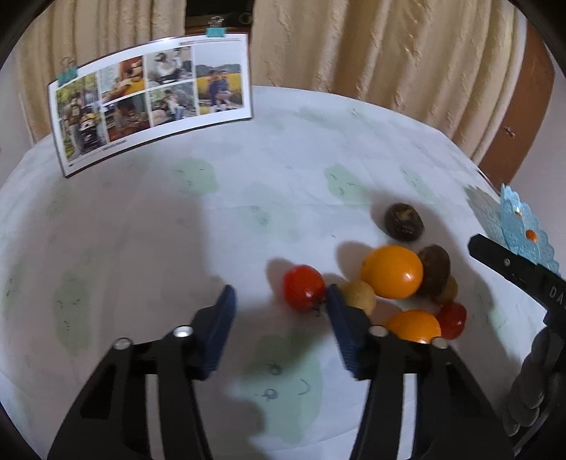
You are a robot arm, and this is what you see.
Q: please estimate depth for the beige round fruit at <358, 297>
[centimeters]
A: 11.6 cm
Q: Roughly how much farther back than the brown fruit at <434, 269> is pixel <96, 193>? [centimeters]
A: 4.5 cm
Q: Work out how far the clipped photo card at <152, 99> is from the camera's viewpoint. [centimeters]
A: 20.5 cm
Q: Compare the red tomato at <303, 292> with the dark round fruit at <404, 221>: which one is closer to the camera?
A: the red tomato
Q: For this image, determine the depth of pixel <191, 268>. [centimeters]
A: 13.7 cm
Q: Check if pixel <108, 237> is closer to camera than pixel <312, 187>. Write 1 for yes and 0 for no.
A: 1
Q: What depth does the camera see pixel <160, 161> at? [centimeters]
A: 21.0 cm
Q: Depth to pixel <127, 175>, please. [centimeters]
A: 19.0 cm
